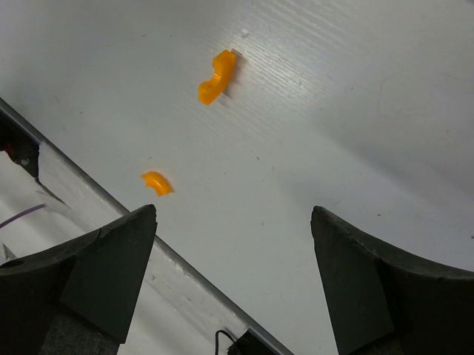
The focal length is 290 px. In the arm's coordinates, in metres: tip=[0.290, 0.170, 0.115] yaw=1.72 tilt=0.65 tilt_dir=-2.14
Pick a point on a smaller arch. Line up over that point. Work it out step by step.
Smaller arch: at (156, 183)
Where the gripper would land: (302, 148)
Gap right in the image ≈ -0.165 m
Gap up in the image ≈ -0.071 m
Image right, in the arm's axes = (cos(yaw), sin(yaw)) = (cos(1.72), sin(1.72)) = (-0.149, 0.989)
Image up, in the arm's axes = (-sin(yaw), cos(yaw)) = (-0.989, -0.149)
Move = gap right * image right + gap up * image up = -0.165 * (-0.149, 0.989) + (-0.071) * (-0.989, -0.149) = (0.095, -0.153) m
New position = tip + move = (0.290, 0.170) + (0.095, -0.153) = (0.385, 0.017) m
Distance to move = sqrt(0.095^2 + (-0.153)^2) = 0.180 m
Lined up to begin with (within 0.02 m)? 0.180 >= 0.02, so no
